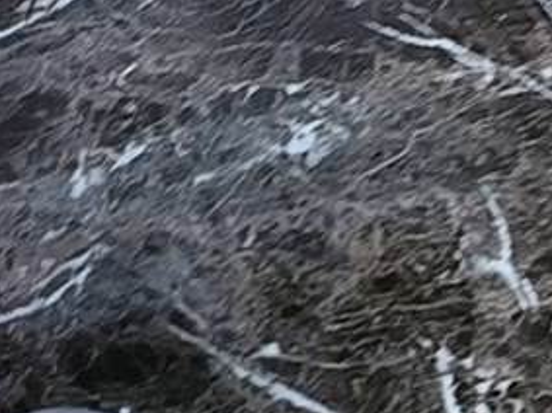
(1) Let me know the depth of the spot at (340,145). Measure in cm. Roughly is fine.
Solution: 35
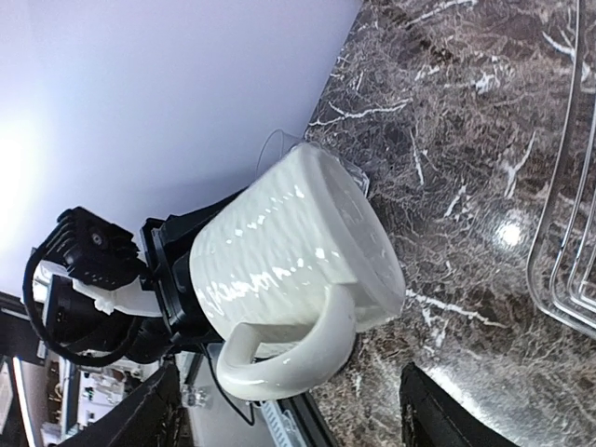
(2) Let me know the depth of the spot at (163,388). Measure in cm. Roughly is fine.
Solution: 8
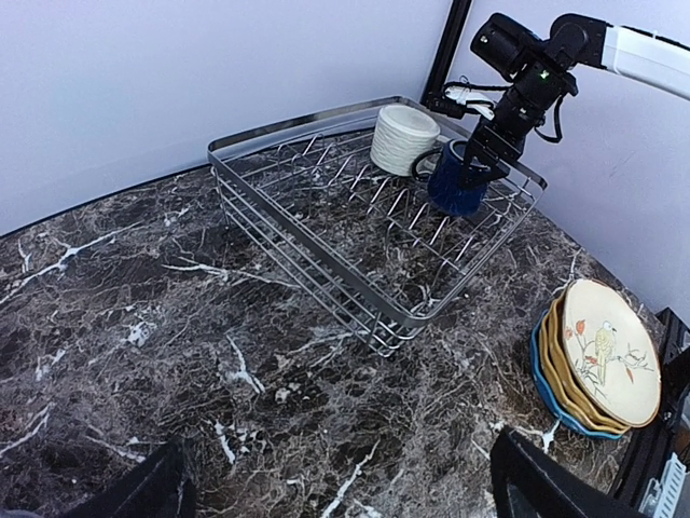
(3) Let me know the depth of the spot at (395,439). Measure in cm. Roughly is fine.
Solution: 31
